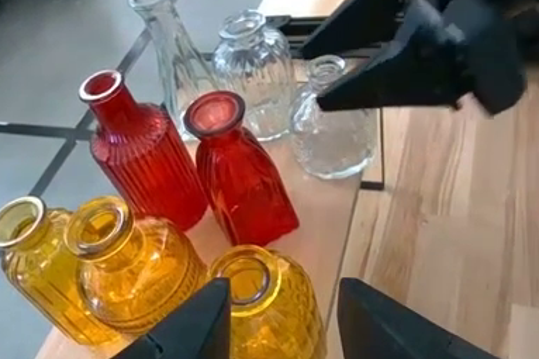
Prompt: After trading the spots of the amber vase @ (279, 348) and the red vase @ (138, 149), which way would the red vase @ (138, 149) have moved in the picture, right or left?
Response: right

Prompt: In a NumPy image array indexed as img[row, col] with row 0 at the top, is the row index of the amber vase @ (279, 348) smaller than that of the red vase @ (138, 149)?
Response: no

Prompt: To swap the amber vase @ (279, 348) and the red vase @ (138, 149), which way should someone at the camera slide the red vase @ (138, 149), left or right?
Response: right

